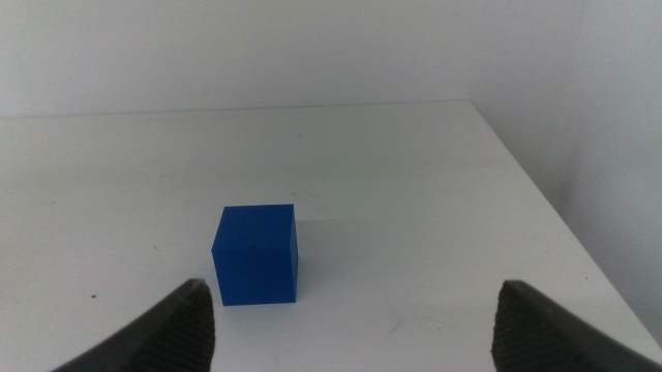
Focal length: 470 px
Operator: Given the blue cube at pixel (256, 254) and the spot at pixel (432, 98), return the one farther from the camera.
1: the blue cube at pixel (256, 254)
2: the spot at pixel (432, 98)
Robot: 2
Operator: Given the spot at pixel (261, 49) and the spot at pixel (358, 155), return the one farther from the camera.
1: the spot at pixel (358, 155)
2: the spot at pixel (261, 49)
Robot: 2
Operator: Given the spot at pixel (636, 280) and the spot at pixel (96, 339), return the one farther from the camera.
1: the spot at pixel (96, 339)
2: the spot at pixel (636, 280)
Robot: 2
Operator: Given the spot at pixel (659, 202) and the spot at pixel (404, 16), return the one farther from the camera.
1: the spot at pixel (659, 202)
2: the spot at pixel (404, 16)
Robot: 2
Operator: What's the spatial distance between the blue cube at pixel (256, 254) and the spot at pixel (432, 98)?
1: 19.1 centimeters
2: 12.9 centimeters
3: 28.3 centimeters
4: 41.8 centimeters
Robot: 4
